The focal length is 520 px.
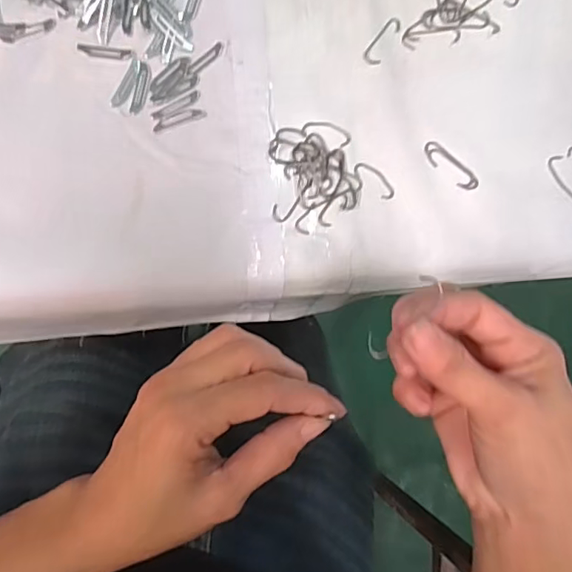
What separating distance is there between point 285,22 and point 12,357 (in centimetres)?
34.8

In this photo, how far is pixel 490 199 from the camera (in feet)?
1.257

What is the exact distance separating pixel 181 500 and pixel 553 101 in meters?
0.369

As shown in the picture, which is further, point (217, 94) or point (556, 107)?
point (556, 107)

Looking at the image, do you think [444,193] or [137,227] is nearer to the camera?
[137,227]

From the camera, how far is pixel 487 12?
380 millimetres

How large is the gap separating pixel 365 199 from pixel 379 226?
0.021m

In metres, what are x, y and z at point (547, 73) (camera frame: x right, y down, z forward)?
(0.185, -0.150, 0.392)

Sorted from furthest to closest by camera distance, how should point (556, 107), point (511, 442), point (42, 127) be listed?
point (556, 107)
point (42, 127)
point (511, 442)

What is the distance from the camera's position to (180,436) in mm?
213

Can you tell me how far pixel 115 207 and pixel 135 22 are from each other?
11.6 centimetres

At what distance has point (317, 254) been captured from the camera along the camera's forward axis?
355mm

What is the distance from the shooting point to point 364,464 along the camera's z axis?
49.8cm

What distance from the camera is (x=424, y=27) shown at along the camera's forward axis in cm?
37.1

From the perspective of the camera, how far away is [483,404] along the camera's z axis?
220mm

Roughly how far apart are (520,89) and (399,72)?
91 millimetres

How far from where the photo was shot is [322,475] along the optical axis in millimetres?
433

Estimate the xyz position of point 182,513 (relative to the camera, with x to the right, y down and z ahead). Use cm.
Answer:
(-4.5, 9.8, 22.0)

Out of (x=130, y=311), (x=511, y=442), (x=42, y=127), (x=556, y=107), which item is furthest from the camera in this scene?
(x=556, y=107)

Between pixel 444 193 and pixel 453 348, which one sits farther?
pixel 444 193

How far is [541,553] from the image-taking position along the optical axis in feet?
0.758

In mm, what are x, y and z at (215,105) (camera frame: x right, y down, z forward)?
(-46, -116, 340)

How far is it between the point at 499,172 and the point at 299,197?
5.78 inches
